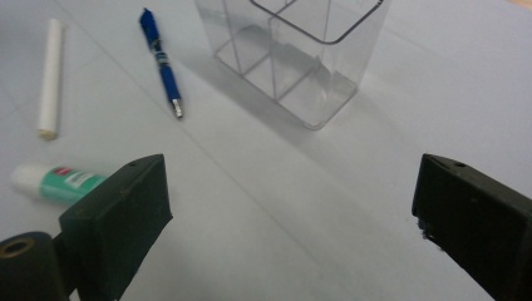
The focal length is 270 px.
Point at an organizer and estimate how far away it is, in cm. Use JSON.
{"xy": [294, 44], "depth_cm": 15.1}
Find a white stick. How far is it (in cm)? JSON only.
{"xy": [47, 127], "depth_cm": 22.2}
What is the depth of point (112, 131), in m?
0.226
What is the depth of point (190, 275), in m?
0.173
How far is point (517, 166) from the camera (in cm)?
18.7
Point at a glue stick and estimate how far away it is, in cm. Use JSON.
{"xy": [62, 184], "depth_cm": 17.9}
